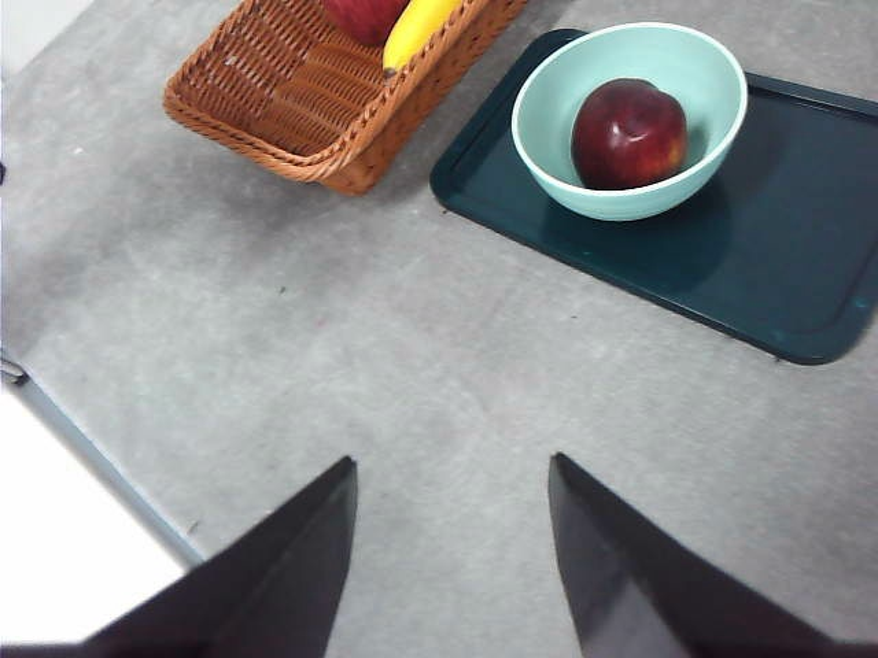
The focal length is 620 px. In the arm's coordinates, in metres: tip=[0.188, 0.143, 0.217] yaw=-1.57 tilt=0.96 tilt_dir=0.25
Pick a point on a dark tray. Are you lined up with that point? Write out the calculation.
Dark tray: pixel (770, 259)
Where the gripper would land if it went straight down: (588, 607)
Gap right in the image: about 0.113 m
Gap up in the image: about 0.164 m
Image right, in the arm's axes = (cos(yaw), sin(yaw)) = (cos(-1.57), sin(-1.57)) = (0.001, -1.000)
Image up, in the arm's axes = (-sin(yaw), cos(yaw)) = (1.000, 0.001)
Move = gap right * image right + gap up * image up = 0.113 * (0.001, -1.000) + 0.164 * (1.000, 0.001) = (0.164, -0.113) m
Target = tip + move = (0.188, 0.143) + (0.164, -0.113) = (0.352, 0.030) m
Distance to move = sqrt(0.164^2 + (-0.113)^2) = 0.199 m
Lined up (within 0.02 m)? 0.199 >= 0.02, so no
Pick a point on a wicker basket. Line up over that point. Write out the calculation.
Wicker basket: pixel (309, 104)
Where the gripper would land if it went straight down: (588, 607)
Gap right in the image: about -0.174 m
Gap up in the image: about 0.364 m
Image right, in the arm's axes = (cos(yaw), sin(yaw)) = (cos(-1.57), sin(-1.57)) = (0.001, -1.000)
Image up, in the arm's axes = (-sin(yaw), cos(yaw)) = (1.000, 0.001)
Move = gap right * image right + gap up * image up = -0.174 * (0.001, -1.000) + 0.364 * (1.000, 0.001) = (0.364, 0.174) m
Target = tip + move = (0.188, 0.143) + (0.364, 0.174) = (0.552, 0.317) m
Distance to move = sqrt(0.364^2 + 0.174^2) = 0.403 m
Lined up already (within 0.02 m)? 0.403 >= 0.02, so no
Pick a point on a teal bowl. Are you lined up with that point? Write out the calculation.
Teal bowl: pixel (629, 204)
Where the gripper would land if it went straight down: (588, 607)
Gap right in the image: about 0.047 m
Gap up in the image: about 0.179 m
Image right, in the arm's axes = (cos(yaw), sin(yaw)) = (cos(-1.57), sin(-1.57)) = (0.001, -1.000)
Image up, in the arm's axes = (-sin(yaw), cos(yaw)) = (1.000, 0.001)
Move = gap right * image right + gap up * image up = 0.047 * (0.001, -1.000) + 0.179 * (1.000, 0.001) = (0.179, -0.047) m
Target = tip + move = (0.188, 0.143) + (0.179, -0.047) = (0.367, 0.096) m
Distance to move = sqrt(0.179^2 + (-0.047)^2) = 0.185 m
Lined up (within 0.02 m)? 0.185 >= 0.02, so no
